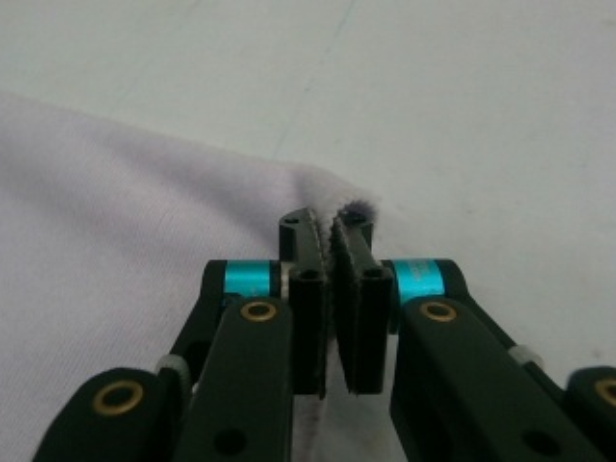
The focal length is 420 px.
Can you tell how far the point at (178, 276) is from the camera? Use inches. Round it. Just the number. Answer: 5
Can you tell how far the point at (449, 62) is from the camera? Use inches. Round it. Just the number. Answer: 6
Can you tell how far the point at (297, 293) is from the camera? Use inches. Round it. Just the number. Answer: 3
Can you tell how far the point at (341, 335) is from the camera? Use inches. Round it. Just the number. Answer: 3
